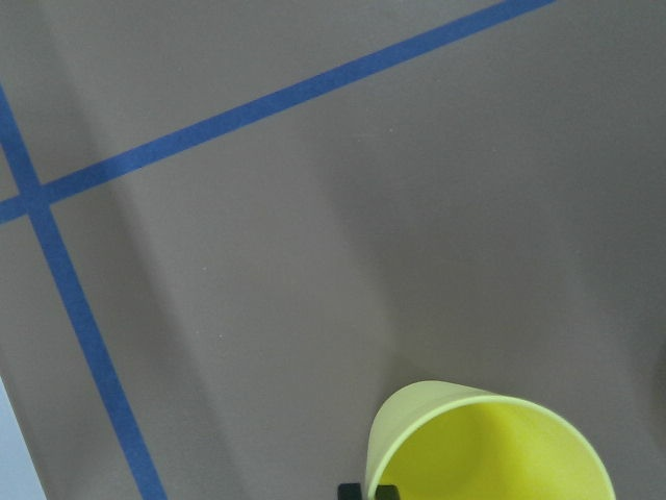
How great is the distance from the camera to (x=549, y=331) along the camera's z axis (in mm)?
232

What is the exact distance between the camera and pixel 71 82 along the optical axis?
0.756 ft

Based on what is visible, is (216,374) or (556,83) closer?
(216,374)

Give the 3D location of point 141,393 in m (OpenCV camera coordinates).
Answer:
(-0.087, 0.063, 0.219)

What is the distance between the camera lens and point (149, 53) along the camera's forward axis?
234 millimetres

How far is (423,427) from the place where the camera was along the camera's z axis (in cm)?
22.4

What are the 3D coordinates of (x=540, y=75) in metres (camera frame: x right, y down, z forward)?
(0.105, -0.090, 0.244)

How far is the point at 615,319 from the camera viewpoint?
235mm

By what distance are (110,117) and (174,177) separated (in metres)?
0.042

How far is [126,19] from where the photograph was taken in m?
0.235

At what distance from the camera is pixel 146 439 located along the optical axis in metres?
0.217

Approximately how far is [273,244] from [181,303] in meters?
0.050

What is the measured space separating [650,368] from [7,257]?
0.308 m

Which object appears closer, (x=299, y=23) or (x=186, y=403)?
(x=186, y=403)

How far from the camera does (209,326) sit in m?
0.223

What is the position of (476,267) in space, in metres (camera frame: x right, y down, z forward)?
(0.069, 0.007, 0.233)

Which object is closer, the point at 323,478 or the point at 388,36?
the point at 323,478

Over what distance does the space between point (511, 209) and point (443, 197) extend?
3.4cm

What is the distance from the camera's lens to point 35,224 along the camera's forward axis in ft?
0.733

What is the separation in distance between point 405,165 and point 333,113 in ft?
0.142

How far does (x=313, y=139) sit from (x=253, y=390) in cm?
12.2
